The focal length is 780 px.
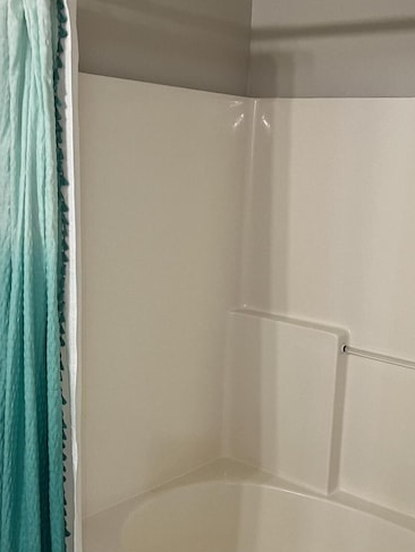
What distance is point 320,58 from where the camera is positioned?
2.46 metres

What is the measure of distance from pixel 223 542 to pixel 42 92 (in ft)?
5.03

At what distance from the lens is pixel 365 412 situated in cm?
235

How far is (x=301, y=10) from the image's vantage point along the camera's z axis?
2.50 m

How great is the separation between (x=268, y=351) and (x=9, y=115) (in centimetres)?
114

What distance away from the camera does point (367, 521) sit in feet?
7.49

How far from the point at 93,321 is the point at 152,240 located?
0.30 m

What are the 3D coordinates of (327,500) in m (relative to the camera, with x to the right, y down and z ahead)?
(0.37, 0.70, 2.39)

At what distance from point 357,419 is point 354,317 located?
32 cm

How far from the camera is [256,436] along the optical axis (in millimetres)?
2612

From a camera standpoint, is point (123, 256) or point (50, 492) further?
point (123, 256)

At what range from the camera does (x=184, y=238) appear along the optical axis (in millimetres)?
2403

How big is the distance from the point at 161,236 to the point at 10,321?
0.65 m

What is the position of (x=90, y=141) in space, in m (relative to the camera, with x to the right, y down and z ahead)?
(-0.30, -0.35, 2.09)

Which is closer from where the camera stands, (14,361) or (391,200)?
(14,361)

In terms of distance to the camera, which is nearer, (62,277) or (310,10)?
(62,277)

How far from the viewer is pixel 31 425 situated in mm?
1798

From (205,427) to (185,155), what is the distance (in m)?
0.91

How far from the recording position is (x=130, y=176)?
2205mm

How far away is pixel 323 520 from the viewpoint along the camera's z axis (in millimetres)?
2384

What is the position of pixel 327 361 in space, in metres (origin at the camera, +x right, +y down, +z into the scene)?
(0.37, 0.26, 2.38)
